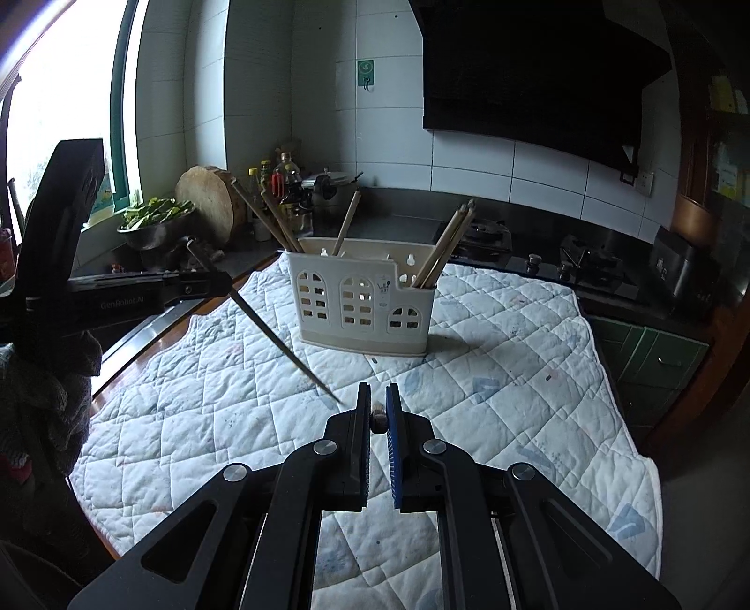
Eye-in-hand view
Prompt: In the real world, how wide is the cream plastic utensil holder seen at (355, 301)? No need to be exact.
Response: Side to side, the width of the cream plastic utensil holder seen at (355, 301) is about 19 cm.

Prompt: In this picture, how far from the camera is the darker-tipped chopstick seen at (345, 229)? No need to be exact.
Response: The camera is separated from the darker-tipped chopstick seen at (345, 229) by 31 cm.

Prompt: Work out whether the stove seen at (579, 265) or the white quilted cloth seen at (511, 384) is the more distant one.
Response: Between the stove seen at (579, 265) and the white quilted cloth seen at (511, 384), the one lying at greater depth is the stove.

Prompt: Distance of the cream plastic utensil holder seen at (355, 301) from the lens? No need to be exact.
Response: Relative to the camera, the cream plastic utensil holder seen at (355, 301) sits at a depth of 37 cm.

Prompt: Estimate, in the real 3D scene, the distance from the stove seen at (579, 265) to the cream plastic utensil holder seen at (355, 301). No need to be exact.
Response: The real-world distance between the stove seen at (579, 265) and the cream plastic utensil holder seen at (355, 301) is approximately 80 cm.

